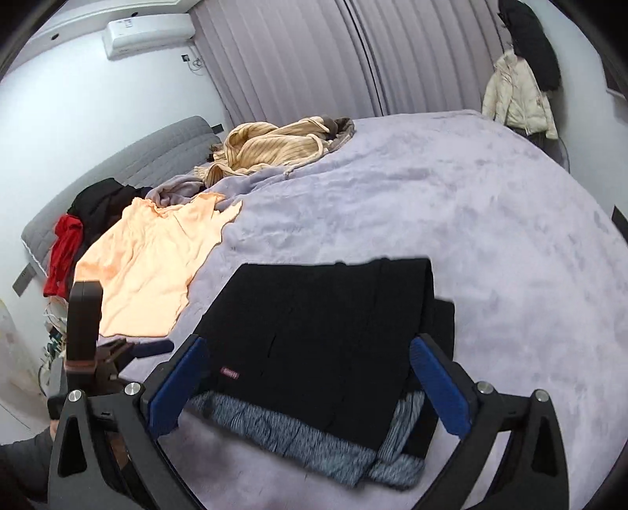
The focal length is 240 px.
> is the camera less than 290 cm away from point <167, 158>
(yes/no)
Yes
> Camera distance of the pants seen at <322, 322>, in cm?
Its depth is about 20.7 cm.
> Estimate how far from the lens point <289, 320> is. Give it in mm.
It's roughly 223 mm from the lens.
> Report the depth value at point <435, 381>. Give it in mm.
80 mm, roughly.
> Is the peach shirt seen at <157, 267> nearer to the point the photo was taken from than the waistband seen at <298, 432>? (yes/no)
No
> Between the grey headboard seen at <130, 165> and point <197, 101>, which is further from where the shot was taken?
It's point <197, 101>.
